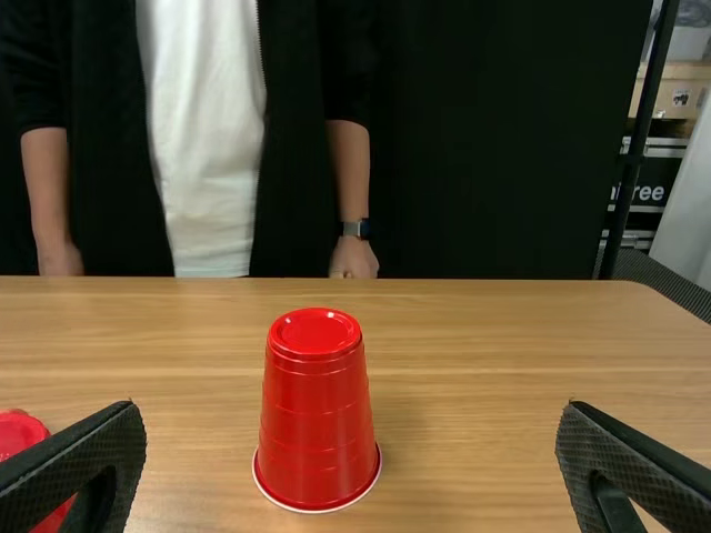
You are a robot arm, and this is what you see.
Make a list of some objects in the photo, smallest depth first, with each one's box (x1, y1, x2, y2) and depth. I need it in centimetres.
- red plastic cup: [252, 309, 381, 513]; 28.1 cm
- smartwatch: [342, 219, 371, 240]; 69.6 cm

